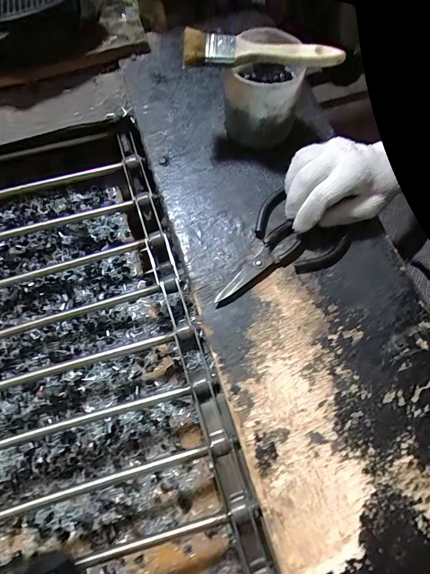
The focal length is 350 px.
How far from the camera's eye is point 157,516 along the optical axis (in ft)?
1.361

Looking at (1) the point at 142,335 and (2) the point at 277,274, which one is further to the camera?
(1) the point at 142,335

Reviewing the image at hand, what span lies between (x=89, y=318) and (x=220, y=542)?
31.3cm

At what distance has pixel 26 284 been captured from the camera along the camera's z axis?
47.7 centimetres

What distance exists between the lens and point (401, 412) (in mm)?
344

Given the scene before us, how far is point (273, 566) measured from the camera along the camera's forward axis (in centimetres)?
34.0

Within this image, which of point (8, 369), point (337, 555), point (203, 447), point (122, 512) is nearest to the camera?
point (337, 555)

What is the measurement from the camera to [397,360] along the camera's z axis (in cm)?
36.1

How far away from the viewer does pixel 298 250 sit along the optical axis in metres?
0.402

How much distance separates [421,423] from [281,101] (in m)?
0.364

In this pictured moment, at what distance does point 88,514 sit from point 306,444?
28.1 centimetres

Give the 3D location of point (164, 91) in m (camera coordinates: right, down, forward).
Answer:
(-0.072, -0.275, 0.490)

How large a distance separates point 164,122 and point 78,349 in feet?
1.065

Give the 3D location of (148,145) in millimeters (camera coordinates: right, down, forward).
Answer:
(-87, -185, 452)

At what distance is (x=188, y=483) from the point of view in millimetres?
422

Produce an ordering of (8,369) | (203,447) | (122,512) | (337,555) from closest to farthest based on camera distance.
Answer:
(337,555) → (203,447) → (122,512) → (8,369)

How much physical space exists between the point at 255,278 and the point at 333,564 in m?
0.273

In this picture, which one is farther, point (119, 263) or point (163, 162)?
point (119, 263)

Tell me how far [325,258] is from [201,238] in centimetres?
14.5

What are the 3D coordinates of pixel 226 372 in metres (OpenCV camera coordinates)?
(0.012, 0.088, 0.358)

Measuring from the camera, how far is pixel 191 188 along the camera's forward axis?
0.436 meters

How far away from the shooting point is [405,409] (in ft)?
1.130

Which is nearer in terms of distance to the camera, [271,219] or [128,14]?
[271,219]
